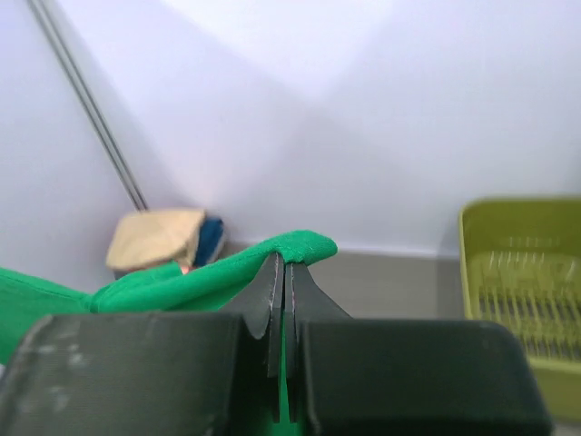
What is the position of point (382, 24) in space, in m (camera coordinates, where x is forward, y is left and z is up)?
(0.626, -0.161, 0.342)

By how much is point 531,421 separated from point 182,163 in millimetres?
1030

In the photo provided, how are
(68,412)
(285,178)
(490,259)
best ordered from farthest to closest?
(285,178), (490,259), (68,412)

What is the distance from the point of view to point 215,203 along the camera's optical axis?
1.038m

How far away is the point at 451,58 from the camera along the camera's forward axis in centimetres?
61.9

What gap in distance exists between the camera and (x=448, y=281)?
0.778 metres

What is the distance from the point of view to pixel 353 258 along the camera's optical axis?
90.6 cm

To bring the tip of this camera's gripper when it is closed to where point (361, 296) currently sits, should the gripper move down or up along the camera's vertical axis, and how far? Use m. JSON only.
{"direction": "down", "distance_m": 0.158}

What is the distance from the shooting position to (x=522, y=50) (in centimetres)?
57.8

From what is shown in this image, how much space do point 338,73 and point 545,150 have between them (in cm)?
41.4

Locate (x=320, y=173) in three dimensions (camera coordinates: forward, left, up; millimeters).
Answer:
(850, -69, 106)

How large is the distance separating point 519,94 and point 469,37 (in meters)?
0.135

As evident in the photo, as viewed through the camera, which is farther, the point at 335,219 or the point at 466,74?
the point at 335,219

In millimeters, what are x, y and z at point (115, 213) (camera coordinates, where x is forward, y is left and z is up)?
(1075, 536, 11)

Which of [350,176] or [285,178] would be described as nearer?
[350,176]

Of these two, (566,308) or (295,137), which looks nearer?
(566,308)

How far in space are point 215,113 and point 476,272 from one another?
697 mm

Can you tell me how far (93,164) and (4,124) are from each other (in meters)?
0.236

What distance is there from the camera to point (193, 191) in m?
1.040

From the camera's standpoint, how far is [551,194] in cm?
69.3

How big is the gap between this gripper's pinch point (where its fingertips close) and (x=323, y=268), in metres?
0.760

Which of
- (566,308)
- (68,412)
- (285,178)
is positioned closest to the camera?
(68,412)

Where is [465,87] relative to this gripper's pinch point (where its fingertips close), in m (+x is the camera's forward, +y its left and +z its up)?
(0.489, -0.317, 0.253)

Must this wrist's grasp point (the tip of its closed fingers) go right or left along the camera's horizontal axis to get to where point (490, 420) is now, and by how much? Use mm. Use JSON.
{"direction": "right", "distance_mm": 19}

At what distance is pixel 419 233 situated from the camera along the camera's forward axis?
851 millimetres

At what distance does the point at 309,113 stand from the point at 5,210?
0.719 m

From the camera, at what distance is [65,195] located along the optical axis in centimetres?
92.9
